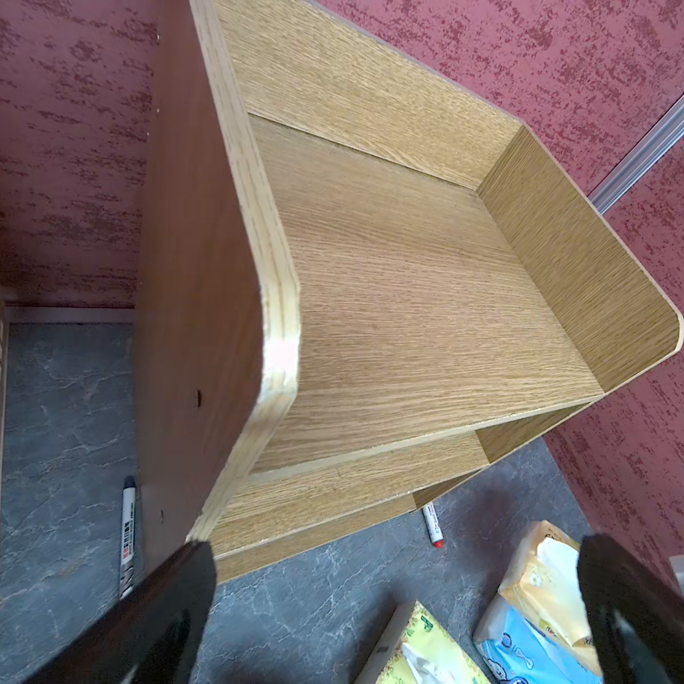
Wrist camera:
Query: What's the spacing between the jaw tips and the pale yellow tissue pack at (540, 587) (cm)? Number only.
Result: 44.1
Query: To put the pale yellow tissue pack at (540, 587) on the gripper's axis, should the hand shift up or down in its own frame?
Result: down
